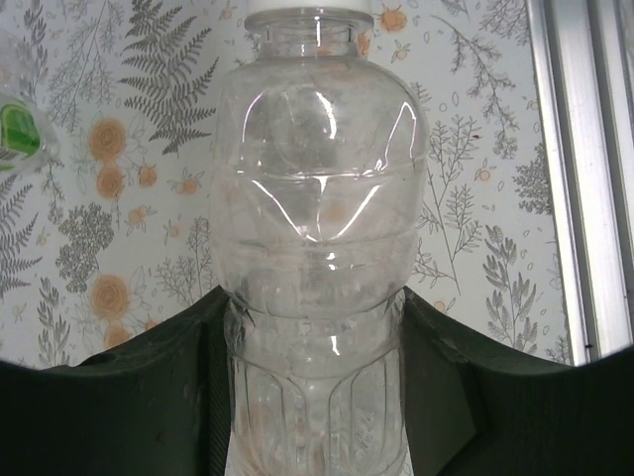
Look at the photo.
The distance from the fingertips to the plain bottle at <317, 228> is 6.5cm.
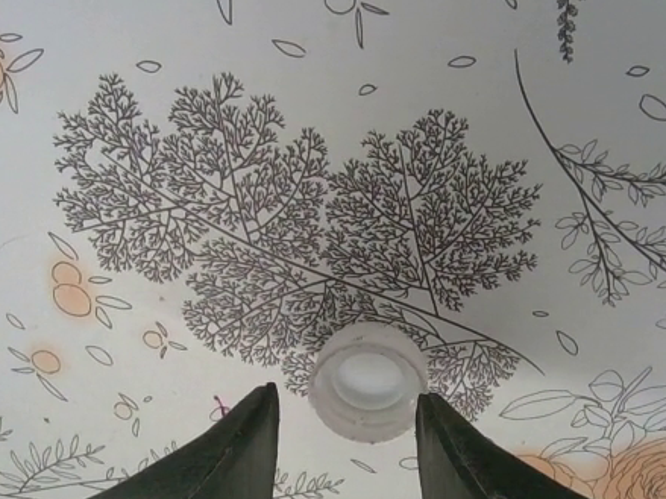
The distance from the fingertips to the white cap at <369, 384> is 1.6cm.
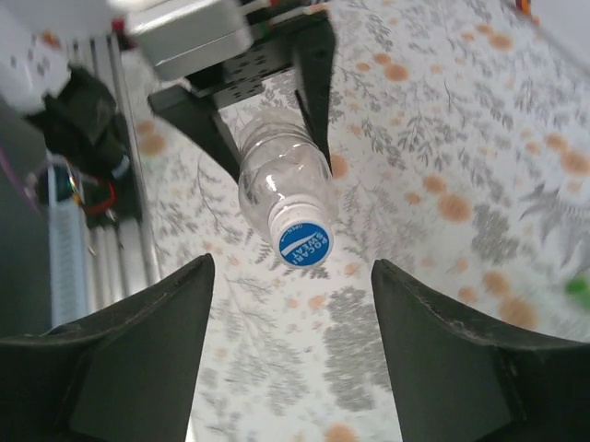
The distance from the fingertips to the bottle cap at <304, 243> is 2.7cm.
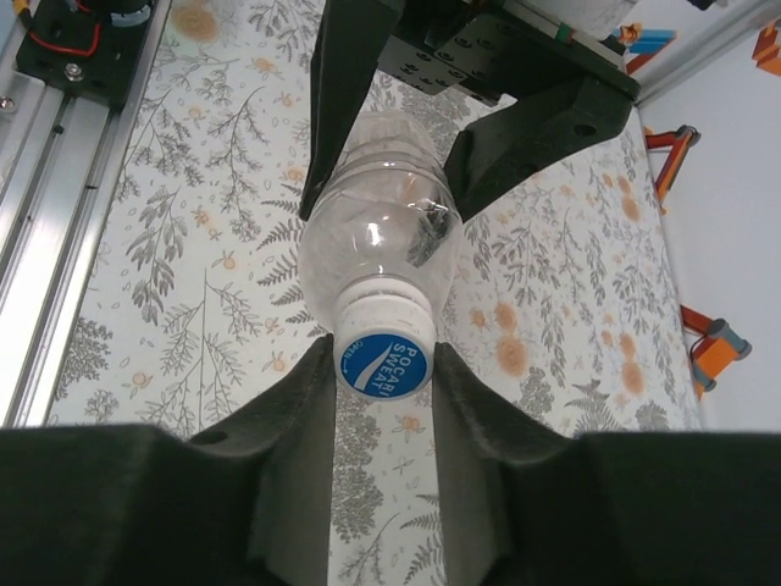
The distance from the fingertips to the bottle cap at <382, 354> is 1.6cm.
